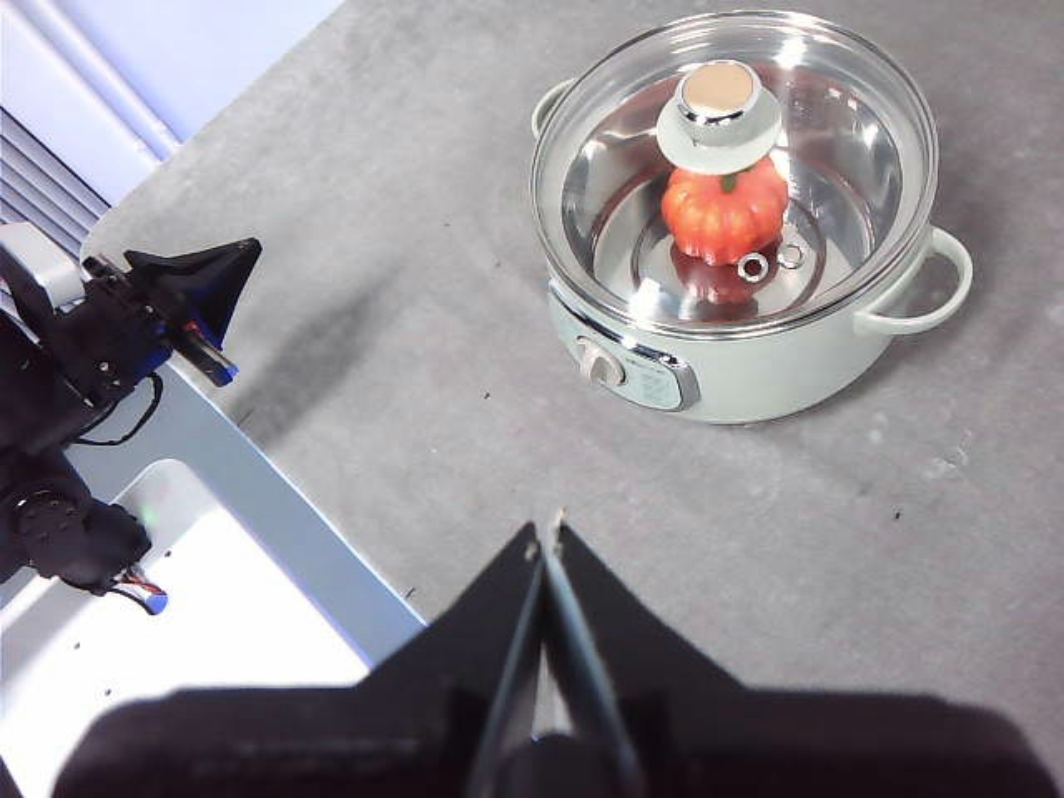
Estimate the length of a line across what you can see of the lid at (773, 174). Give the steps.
Physical size ~ 24.1 cm
Edges: (532, 174), (935, 174)
Size in the image = 935 - 532 = 403 px
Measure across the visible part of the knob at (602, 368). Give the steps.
Physical size ~ 3.7 cm
Edges: (577, 349), (621, 384)
Size in the image = sqrt((621 - 577)**2 + (384 - 349)**2) = 56 px
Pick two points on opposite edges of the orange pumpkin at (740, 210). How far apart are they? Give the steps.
Physical size ~ 7.6 cm
Edges: (666, 221), (785, 205)
Size in the image = sqrt((785 - 666)**2 + (221 - 205)**2) = 120 px
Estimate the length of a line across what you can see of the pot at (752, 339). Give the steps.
Physical size ~ 22.7 cm
Edges: (548, 266), (937, 162)
Size in the image = sqrt((937 - 548)**2 + (266 - 162)**2) = 403 px
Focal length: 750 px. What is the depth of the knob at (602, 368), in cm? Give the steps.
Distance = focal length * physical size / size in the image = 750 * 3.7 / 56 = 49.6 cm
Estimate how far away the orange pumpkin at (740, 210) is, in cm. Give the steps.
Distance = focal length * physical size / size in the image = 750 * 7.6 / 120 = 47.5 cm
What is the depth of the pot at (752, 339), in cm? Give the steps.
Distance = focal length * physical size / size in the image = 750 * 22.7 / 403 = 42.2 cm
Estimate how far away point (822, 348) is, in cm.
43.0
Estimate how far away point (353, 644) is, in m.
0.52
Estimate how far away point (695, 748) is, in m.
0.05
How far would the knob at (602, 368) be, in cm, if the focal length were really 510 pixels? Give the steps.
Distance = focal length * physical size / size in the image = 510 * 3.7 / 56 = 33.7 cm
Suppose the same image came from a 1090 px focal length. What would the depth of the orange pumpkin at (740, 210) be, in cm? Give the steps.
Distance = focal length * physical size / size in the image = 1090 * 7.6 / 120 = 69.0 cm
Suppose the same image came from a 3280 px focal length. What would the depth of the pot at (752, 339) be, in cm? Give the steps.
Distance = focal length * physical size / size in the image = 3280 * 22.7 / 403 = 184.8 cm
